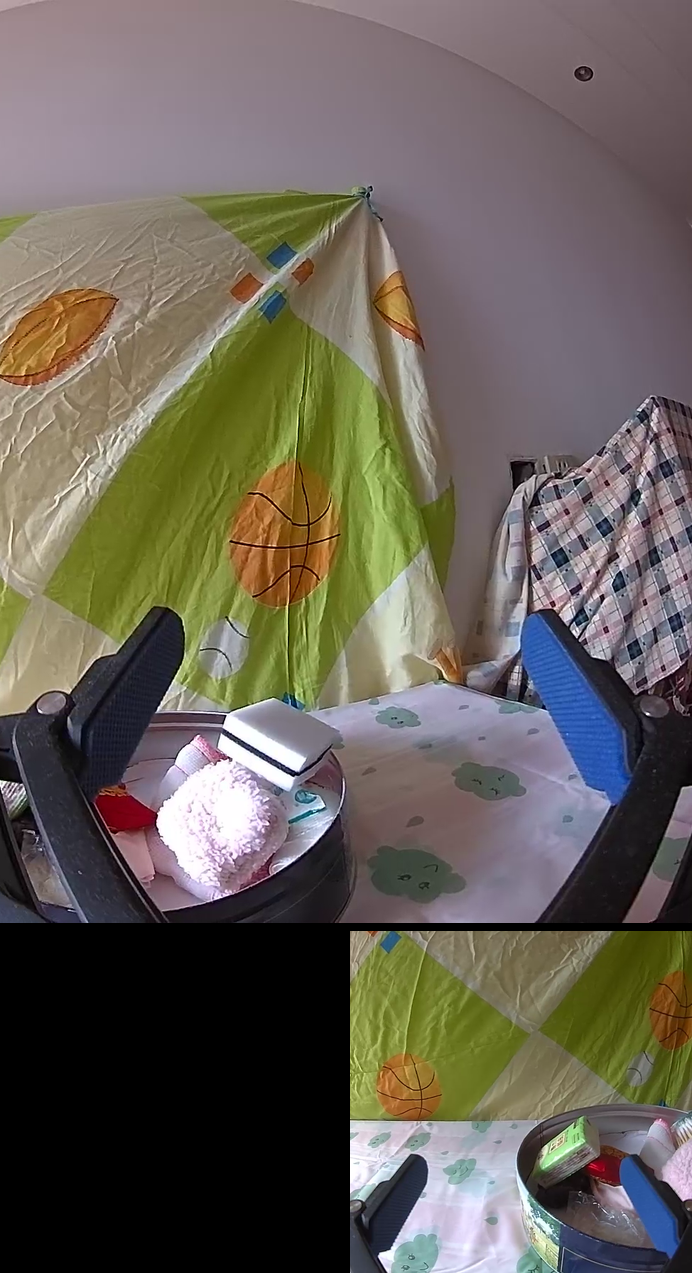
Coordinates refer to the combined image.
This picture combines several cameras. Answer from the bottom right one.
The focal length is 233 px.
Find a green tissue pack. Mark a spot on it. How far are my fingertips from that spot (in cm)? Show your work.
Where the fingertips would meet: pixel (522, 1150), depth ≈ 13.1 cm
Green tissue pack: pixel (567, 1147), depth ≈ 20.4 cm
Forward = object depth - fingertip depth = 20.4 - 13.1 = 7.3 cm
Right of the fingertips ≈ 4.1 cm
Down from the fingertips ≈ 1.8 cm
Distance = √(forward² + right² + down²) = √(7.3² + 4.1² + 1.8²) = 8.6 cm
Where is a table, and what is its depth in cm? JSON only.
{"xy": [461, 1214], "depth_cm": 22.1}
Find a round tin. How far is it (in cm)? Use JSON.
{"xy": [605, 1252], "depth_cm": 10.8}
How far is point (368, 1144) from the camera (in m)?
0.369
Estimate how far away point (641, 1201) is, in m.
0.081
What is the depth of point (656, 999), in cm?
37.6
